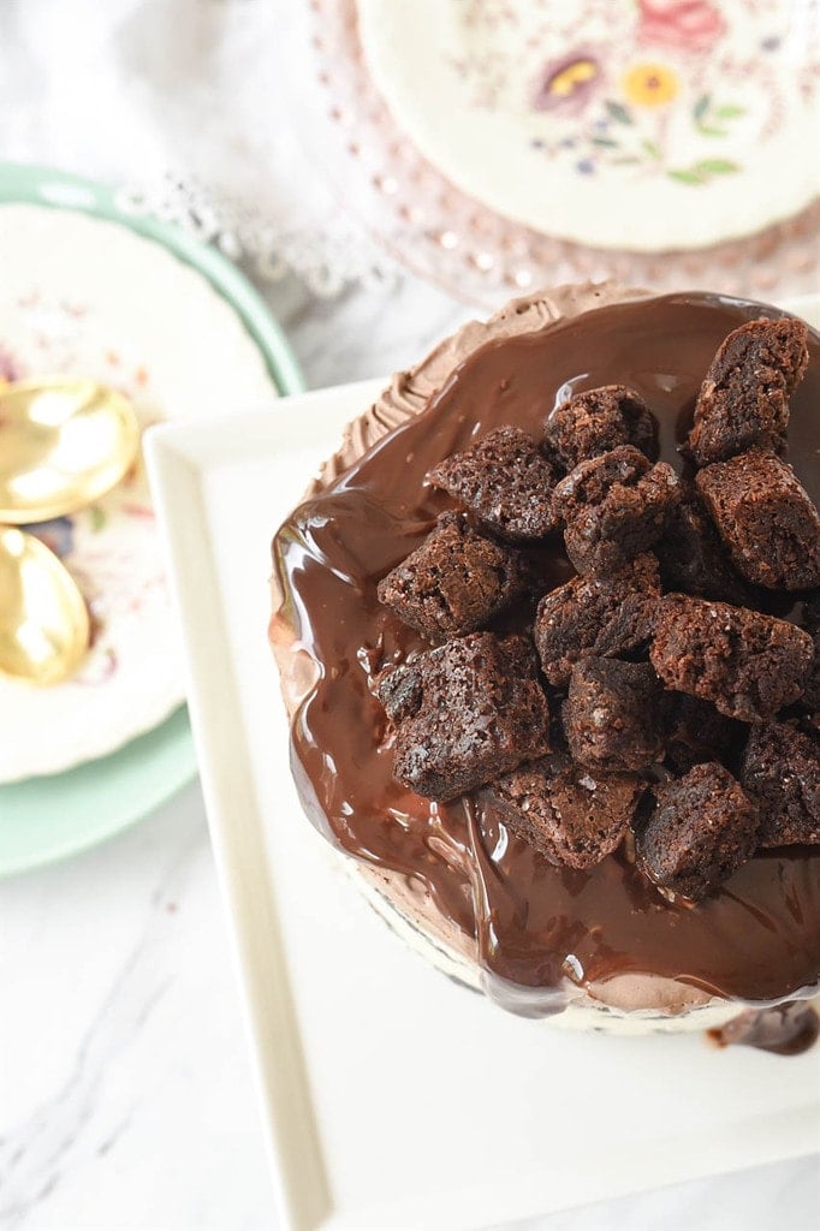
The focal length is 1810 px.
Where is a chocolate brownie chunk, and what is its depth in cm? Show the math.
Location: (465, 714)
Endpoints: (393, 772), (534, 659)
Span in the image = sqrt((534 - 393)**2 + (772 - 659)**2) = 181 px
Real span ~ 4.2 cm
Distance = focal length * real span / span in the image = 1810 * 4.2 / 181 = 42.0 cm
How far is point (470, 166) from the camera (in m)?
0.619
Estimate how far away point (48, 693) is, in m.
0.620
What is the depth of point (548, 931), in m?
0.434
